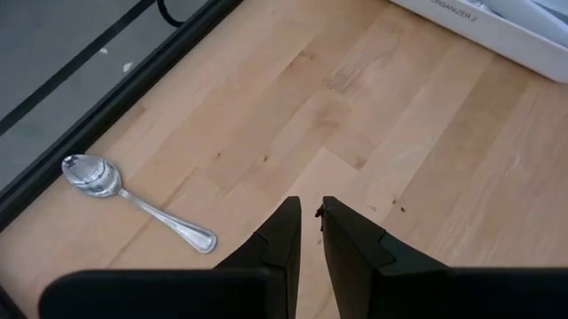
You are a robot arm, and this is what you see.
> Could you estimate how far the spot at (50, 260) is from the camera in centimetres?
28.6
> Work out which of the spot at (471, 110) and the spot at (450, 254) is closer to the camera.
spot at (450, 254)
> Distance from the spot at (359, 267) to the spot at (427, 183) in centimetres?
25.9
